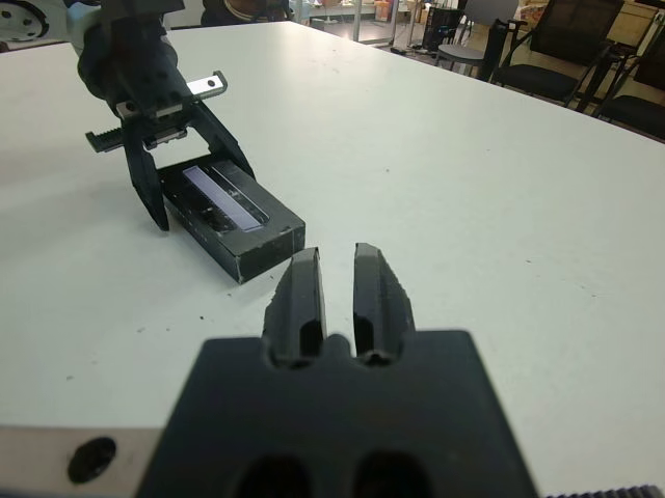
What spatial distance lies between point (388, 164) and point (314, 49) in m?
0.461

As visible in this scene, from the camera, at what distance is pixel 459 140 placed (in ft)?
1.163

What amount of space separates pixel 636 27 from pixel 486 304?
8.472 ft

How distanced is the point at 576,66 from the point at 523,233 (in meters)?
2.351

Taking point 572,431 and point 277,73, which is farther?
point 277,73

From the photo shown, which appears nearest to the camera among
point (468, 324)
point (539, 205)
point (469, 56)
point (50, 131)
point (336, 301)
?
point (468, 324)

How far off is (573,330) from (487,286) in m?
0.053

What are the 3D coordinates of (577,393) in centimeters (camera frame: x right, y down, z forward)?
(12.0, 6.5, 15.6)

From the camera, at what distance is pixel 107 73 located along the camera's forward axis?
206 mm

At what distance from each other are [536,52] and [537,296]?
2508mm

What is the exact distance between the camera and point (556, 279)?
211 millimetres

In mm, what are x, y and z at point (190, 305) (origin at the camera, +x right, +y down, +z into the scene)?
(-90, 23, 182)

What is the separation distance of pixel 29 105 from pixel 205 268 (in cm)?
40.8

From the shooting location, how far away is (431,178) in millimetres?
294

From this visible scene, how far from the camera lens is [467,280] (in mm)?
206

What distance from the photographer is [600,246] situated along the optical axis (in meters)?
0.238

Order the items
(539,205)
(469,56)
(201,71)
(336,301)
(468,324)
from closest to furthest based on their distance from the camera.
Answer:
(468,324)
(336,301)
(539,205)
(201,71)
(469,56)

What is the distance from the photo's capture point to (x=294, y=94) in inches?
16.87

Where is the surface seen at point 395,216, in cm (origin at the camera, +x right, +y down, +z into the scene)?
(4.2, -4.1, 25.1)

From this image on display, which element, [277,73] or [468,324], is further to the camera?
[277,73]

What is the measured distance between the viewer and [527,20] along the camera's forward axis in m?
1.969

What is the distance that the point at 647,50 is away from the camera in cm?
163.3

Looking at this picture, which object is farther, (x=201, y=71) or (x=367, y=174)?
(x=201, y=71)
